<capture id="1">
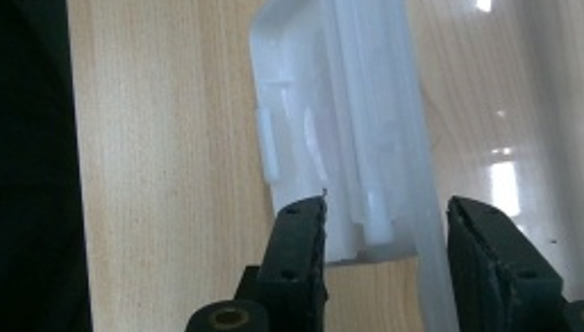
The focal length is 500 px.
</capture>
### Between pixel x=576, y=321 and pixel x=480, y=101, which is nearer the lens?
Pixel x=576, y=321

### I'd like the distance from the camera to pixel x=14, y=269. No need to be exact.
0.24 m

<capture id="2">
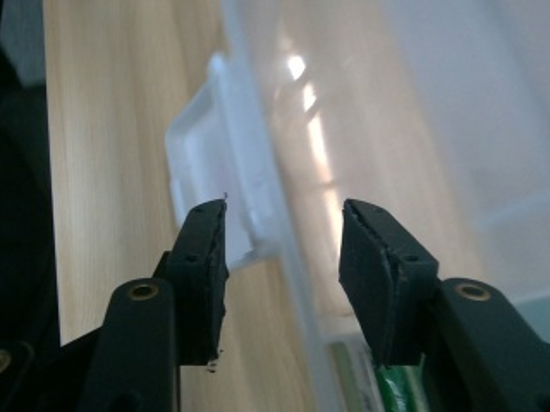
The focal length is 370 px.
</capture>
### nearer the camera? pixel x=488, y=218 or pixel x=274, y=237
Pixel x=274, y=237

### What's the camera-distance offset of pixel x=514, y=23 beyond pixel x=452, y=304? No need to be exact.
0.18 m

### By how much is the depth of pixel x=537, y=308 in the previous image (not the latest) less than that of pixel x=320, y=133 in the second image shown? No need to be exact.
0.16 m

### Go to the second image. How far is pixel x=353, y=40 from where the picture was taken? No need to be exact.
0.24 m

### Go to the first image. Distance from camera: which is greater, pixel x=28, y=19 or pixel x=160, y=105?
Pixel x=28, y=19

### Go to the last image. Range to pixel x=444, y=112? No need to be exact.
0.23 m

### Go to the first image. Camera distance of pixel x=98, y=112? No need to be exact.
0.20 m

